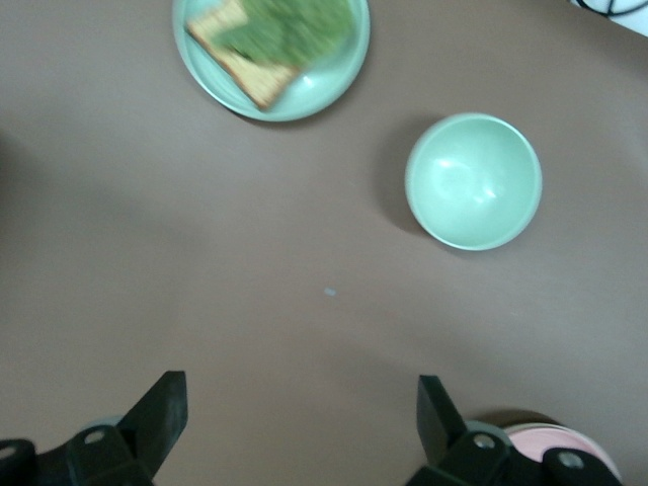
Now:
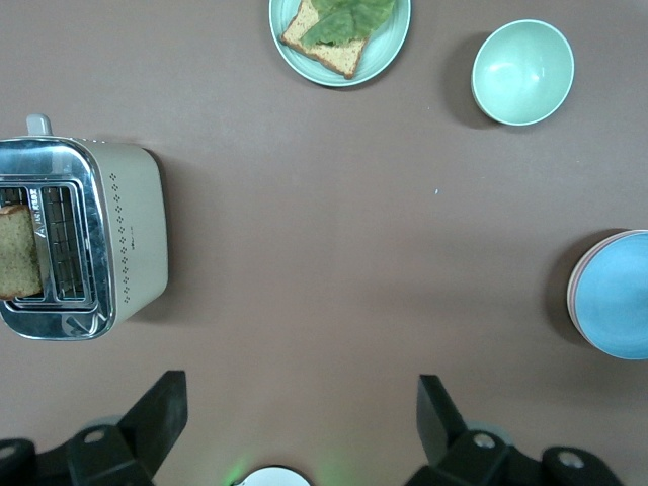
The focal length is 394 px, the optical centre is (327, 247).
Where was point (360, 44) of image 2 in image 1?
[287, 72]
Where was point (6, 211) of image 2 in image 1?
out of view
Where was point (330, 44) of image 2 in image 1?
[246, 56]
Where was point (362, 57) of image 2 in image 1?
[287, 90]
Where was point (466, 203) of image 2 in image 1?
[362, 318]
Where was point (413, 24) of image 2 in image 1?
[363, 75]
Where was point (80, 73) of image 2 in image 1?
out of view
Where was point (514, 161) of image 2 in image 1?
[438, 287]
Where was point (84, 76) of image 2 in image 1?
out of view
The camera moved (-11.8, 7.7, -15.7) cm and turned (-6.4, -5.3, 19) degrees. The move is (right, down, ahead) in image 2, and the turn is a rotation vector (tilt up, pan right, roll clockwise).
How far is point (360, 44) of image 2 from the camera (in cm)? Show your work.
Match in image 1: (287, 72)
Lens distortion: small
With the camera's turn undone = (287, 72) rotated by (6.4, 5.3, -19) degrees = (257, 38)
Disparity in x = 257 - 360 = -103 px
Pixels from centre = 257 - 327 = -70 px
Depth = (focal length * move right - pixels from centre * move ahead) / disparity = (394 * (-11.8) - (-70) * (-15.7)) / (-103) = (-4649.2 - 1099) / (-103) = -5748.2 / (-103) = 55.8 cm
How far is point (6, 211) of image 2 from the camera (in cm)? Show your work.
Match in image 1: out of view, so can't triangulate
Estimated depth ≈ 45.1 cm
